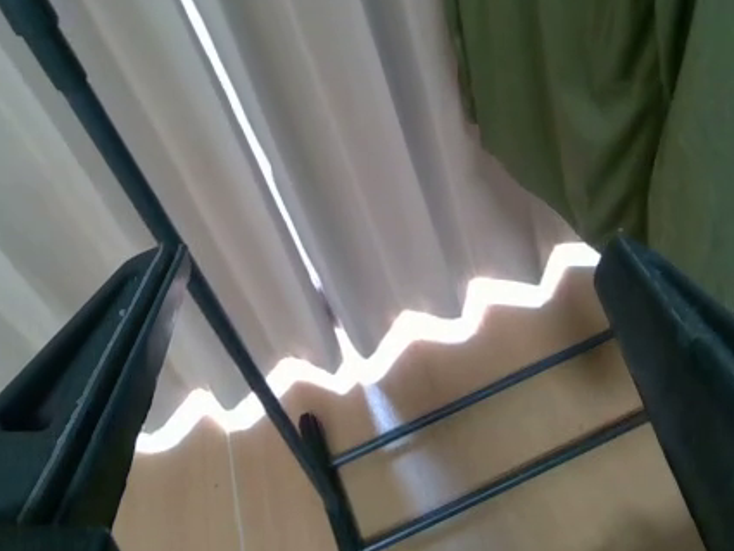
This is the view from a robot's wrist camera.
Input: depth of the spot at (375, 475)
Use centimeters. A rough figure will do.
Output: ~82 cm
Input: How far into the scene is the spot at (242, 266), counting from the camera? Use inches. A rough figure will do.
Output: ~29 in
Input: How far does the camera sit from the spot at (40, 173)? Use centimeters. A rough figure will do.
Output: ~58 cm
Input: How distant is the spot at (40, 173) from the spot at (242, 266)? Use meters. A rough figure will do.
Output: ~0.26 m
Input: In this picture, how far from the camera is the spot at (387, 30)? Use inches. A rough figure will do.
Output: ~24 in
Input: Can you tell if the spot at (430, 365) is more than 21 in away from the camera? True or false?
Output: true
